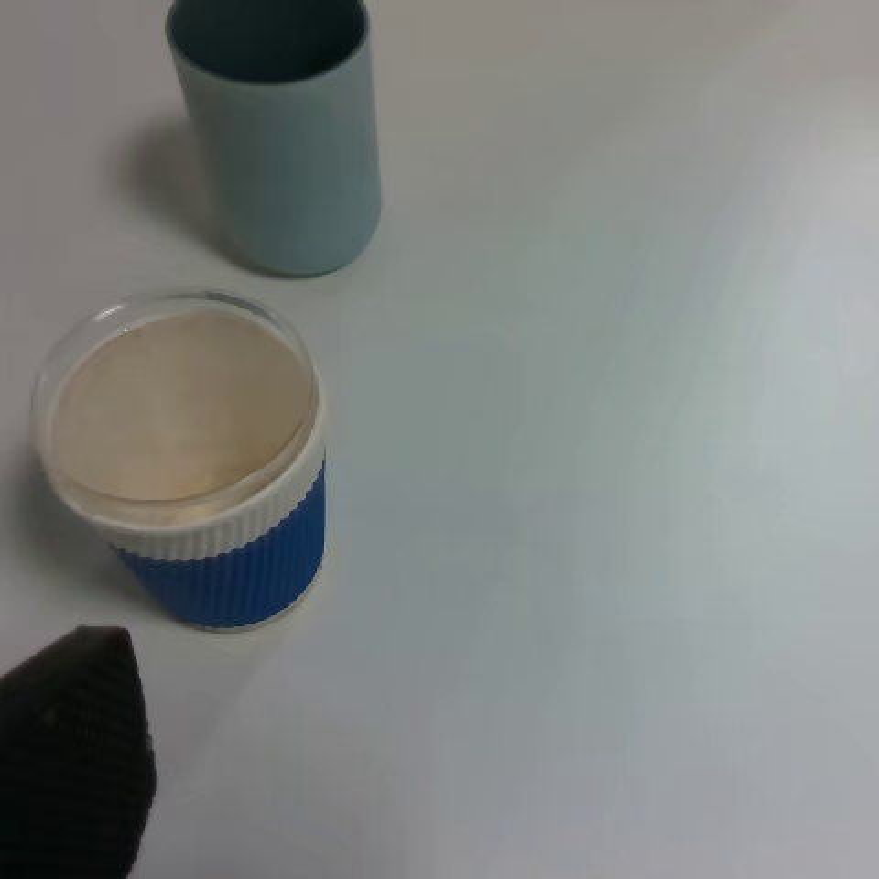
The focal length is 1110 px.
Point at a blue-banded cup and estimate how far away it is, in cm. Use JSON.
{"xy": [209, 541], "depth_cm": 29.2}
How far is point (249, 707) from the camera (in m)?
0.34
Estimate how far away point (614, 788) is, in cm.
34.0
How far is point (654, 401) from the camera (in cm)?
43.5
